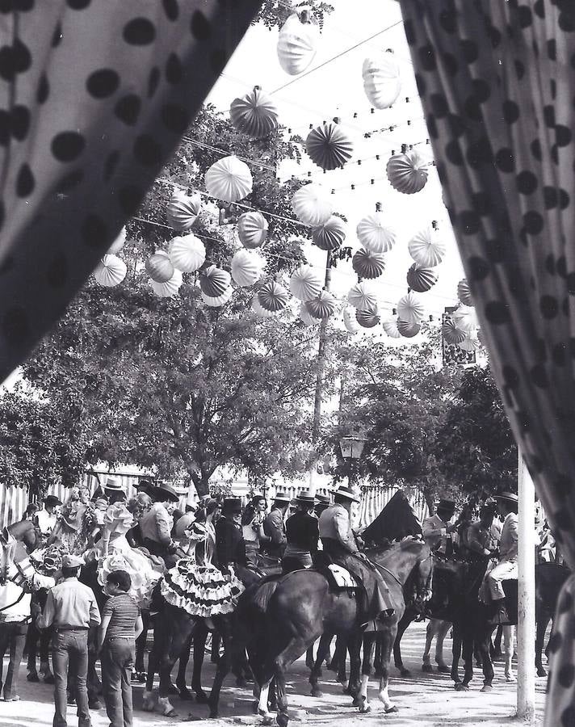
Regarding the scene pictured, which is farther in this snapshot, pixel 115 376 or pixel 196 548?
pixel 115 376

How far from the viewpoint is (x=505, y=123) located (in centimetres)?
327

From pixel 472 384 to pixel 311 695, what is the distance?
10.0 metres

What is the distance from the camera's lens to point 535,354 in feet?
10.4

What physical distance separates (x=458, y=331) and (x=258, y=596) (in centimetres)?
351

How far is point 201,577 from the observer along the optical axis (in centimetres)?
1016

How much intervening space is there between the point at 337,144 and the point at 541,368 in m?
5.17

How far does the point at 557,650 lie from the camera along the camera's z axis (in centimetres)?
309

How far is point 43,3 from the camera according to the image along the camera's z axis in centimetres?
235

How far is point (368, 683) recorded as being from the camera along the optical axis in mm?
12117

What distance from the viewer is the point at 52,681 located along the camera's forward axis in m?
11.3

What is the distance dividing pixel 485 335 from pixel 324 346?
2397 cm

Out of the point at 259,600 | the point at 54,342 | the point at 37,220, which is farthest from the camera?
the point at 54,342

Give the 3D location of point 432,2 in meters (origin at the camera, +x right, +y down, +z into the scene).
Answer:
(0.50, -1.24, 3.25)

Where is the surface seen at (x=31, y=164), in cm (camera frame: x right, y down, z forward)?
(-62, -48, 230)

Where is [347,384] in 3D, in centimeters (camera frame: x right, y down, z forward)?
(215, 74, 3378)

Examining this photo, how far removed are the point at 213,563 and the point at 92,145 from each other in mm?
8831

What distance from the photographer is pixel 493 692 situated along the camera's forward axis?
11609 millimetres

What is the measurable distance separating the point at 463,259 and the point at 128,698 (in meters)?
6.62

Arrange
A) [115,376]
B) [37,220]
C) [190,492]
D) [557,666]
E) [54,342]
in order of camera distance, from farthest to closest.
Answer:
[190,492]
[115,376]
[54,342]
[557,666]
[37,220]

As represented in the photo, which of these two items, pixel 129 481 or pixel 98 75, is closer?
pixel 98 75

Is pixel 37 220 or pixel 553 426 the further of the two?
pixel 553 426

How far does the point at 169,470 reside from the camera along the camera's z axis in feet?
88.1
